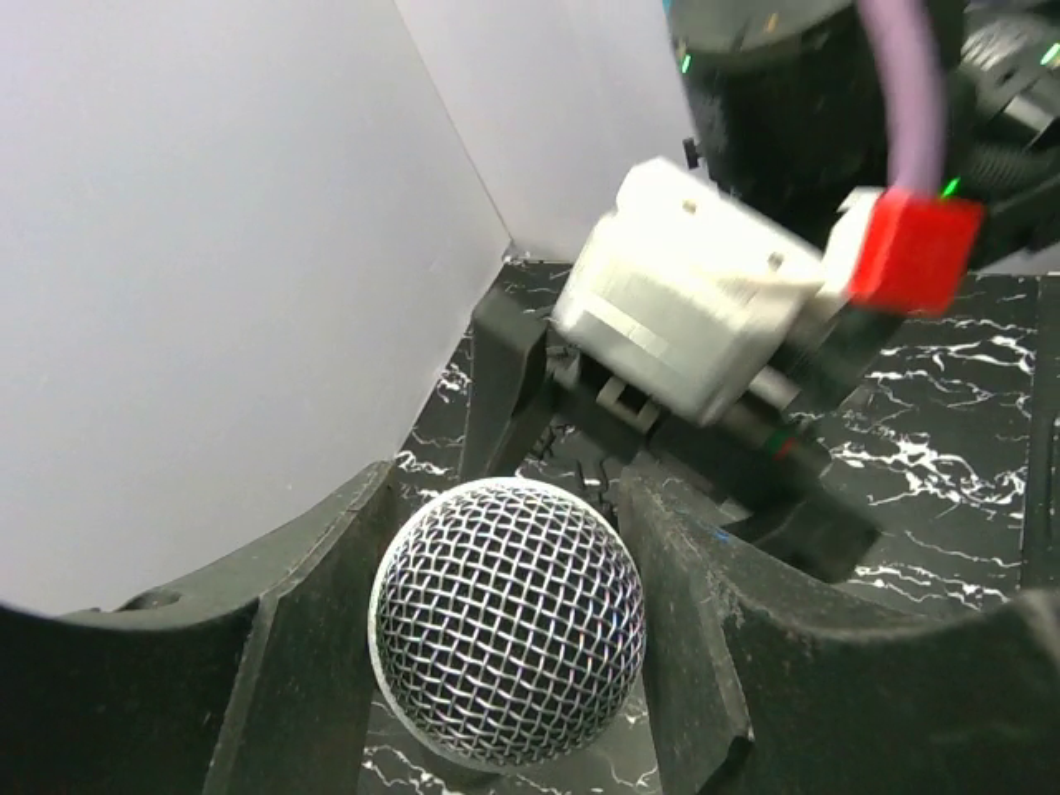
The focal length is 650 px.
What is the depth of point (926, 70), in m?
0.117
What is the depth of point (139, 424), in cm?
61.6
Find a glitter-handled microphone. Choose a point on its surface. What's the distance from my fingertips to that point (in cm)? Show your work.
Where the fingertips would meet: pixel (509, 482), depth ≈ 14.9 cm
Glitter-handled microphone: pixel (505, 611), depth ≈ 10.6 cm
Ahead = object depth - fingertip depth = 10.6 - 14.9 = -4.3 cm
Right of the fingertips ≈ 0.0 cm
Down from the fingertips ≈ 1.6 cm
Total distance = √(ahead² + right² + down²) = √((-4.3)² + 0.0² + 1.6²) = 4.6 cm
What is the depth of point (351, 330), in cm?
82.3
